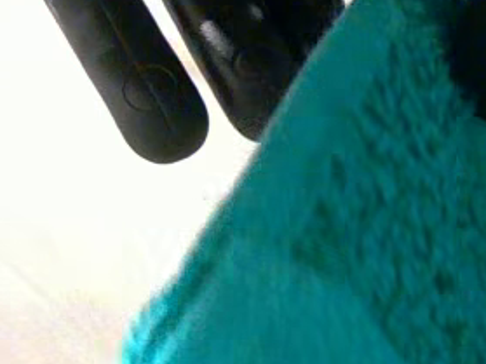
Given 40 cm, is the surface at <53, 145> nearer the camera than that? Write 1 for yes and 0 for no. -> 0
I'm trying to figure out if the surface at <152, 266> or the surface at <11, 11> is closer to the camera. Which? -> the surface at <152, 266>
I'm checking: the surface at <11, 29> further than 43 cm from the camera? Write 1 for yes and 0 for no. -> 1
